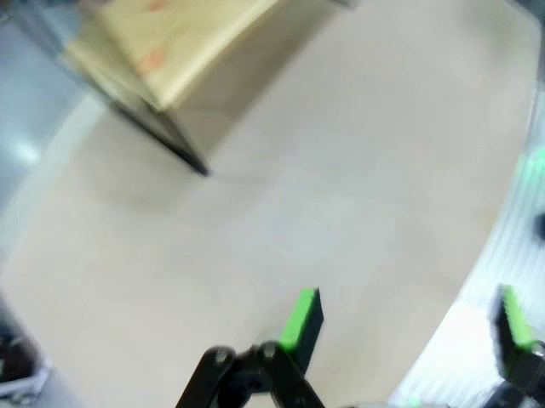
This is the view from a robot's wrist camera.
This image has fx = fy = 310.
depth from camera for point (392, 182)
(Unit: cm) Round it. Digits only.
40
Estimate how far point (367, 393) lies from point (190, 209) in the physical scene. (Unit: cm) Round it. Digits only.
33
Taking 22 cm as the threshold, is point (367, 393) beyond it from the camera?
Yes.
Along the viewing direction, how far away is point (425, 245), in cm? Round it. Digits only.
37
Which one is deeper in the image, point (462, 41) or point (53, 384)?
point (462, 41)
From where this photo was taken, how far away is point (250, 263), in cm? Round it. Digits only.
39
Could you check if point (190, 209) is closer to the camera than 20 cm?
No.
